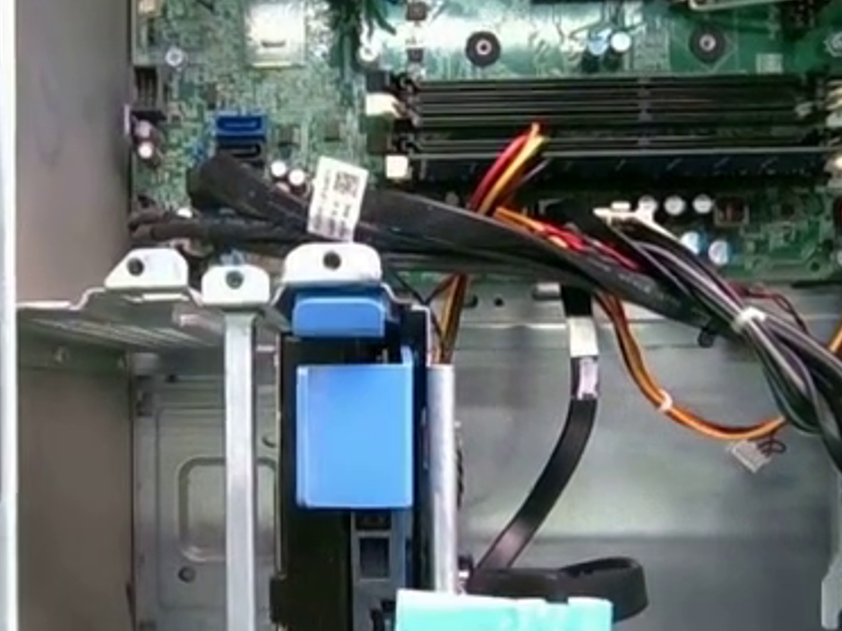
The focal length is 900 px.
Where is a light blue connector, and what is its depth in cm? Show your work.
Position in the image: (433, 620)
Opposite edges: (397, 620), (612, 620)
Span in pixels = 612 − 397 = 215 px
Real span ≈ 3.3 cm
Depth = focal length × real span ÷ span in pixels = 900 × 3.3 ÷ 215 = 13.8 cm
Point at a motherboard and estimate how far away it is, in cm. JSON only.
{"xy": [379, 5], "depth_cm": 30.4}
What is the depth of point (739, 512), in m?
0.315
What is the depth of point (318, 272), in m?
0.163
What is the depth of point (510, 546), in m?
0.275
